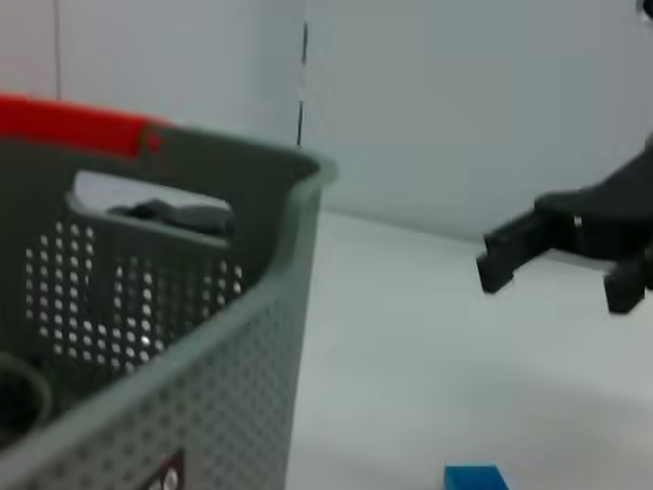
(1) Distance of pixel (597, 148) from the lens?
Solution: 85.8cm
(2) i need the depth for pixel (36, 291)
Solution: 52.1cm
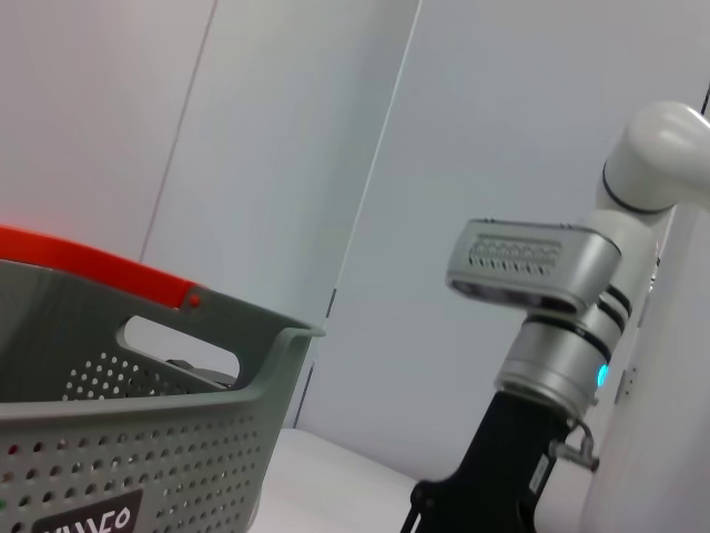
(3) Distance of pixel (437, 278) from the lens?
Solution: 93.3cm
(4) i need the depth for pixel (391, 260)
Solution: 96.1cm
